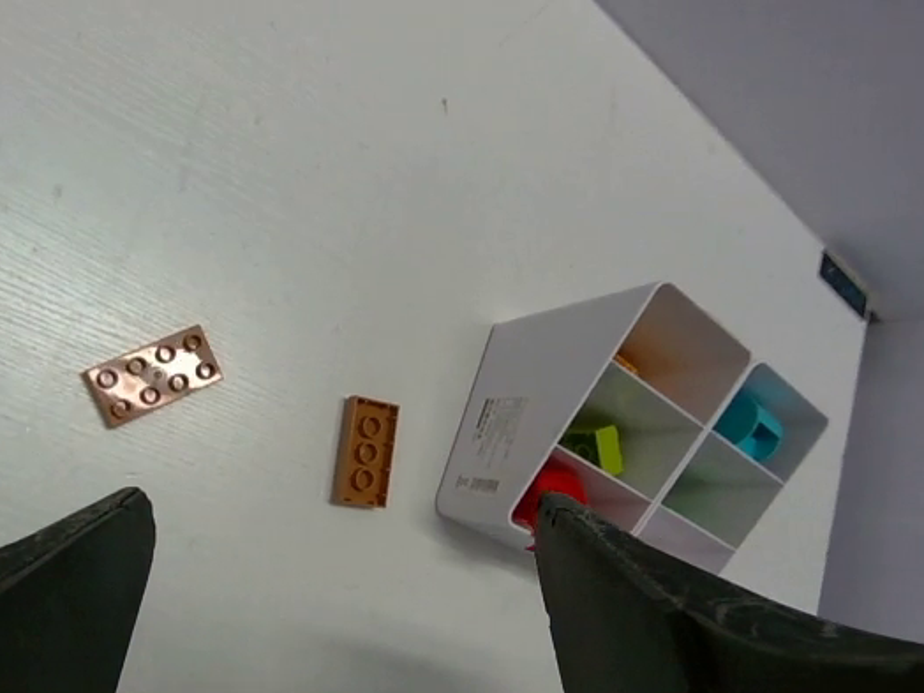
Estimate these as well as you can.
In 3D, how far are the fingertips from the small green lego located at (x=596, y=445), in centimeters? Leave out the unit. 32.6
